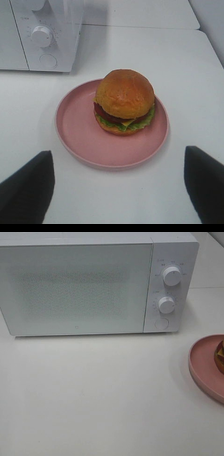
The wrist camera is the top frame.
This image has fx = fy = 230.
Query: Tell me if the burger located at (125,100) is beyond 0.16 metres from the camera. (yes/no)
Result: yes
